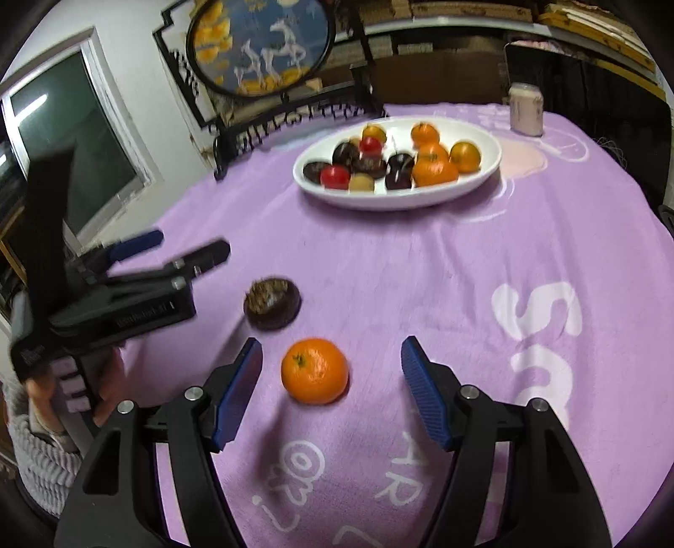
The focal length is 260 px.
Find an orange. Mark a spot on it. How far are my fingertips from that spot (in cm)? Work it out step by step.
Where the fingertips would meet: at (335, 347), depth ≈ 12.9 cm
Orange: at (315, 371), depth ≈ 12.6 cm
Ahead = object depth − fingertip depth = 12.6 − 12.9 = -0.3 cm
Right of the fingertips ≈ -1.0 cm
Down from the fingertips ≈ 1.3 cm
Total distance = √(ahead² + right² + down²) = √((-0.3)² + (-1.0)² + 1.3²) = 1.7 cm
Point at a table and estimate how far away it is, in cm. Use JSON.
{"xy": [463, 274], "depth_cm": 16.9}
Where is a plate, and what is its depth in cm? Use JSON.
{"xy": [484, 177], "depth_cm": 19.0}
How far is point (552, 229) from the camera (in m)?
0.162
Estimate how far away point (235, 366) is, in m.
0.092
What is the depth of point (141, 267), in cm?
33.3
